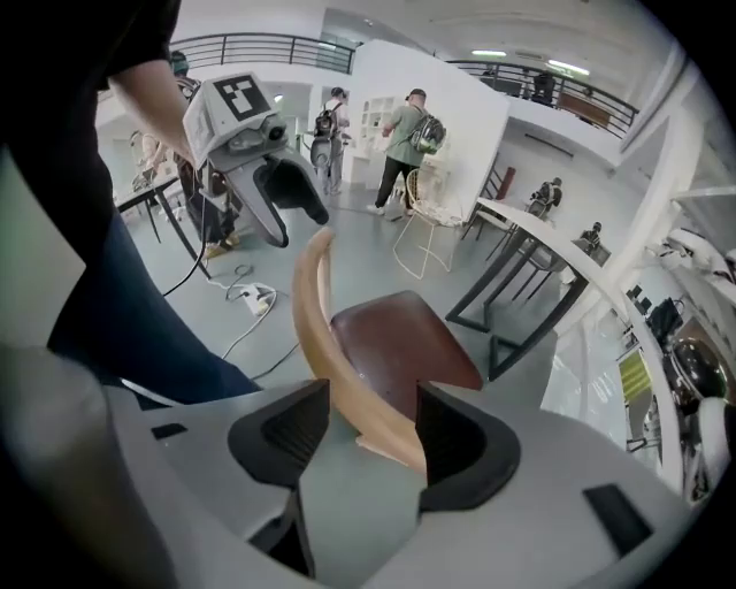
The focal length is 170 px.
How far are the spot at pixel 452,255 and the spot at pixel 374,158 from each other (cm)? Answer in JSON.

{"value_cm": 272}

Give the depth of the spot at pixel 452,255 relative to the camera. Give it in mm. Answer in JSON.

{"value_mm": 1717}

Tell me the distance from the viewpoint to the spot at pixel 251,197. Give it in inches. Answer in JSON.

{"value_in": 5}

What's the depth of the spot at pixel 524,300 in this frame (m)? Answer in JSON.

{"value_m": 1.41}

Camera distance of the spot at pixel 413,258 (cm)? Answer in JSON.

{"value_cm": 156}

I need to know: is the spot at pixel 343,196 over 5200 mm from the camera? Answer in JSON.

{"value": false}

